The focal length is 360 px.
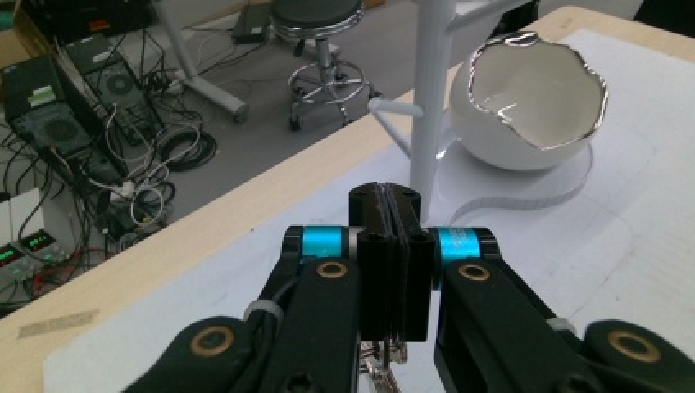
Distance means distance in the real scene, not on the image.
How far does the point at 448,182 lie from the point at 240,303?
0.23m

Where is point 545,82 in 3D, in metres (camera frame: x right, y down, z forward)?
(0.199, -0.115, 0.356)

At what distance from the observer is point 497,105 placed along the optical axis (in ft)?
1.24

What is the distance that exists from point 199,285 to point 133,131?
1354mm

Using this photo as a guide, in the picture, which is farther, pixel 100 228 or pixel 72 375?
pixel 100 228

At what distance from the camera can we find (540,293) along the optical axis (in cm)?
28.9

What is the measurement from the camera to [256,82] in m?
1.73

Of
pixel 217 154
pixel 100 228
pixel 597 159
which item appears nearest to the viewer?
pixel 597 159

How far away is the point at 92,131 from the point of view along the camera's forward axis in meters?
1.25

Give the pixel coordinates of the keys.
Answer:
(381,369)

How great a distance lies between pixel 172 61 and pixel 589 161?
205.6 centimetres

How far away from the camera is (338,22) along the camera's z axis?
1112 mm

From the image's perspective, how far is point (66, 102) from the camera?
1.12m

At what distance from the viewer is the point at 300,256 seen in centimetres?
8.6

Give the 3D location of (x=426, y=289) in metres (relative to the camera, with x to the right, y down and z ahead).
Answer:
(0.019, 0.022, 0.083)

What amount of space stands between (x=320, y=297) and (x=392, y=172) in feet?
1.09

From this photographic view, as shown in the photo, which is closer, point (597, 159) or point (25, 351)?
point (25, 351)

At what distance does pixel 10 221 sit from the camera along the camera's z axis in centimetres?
104.4
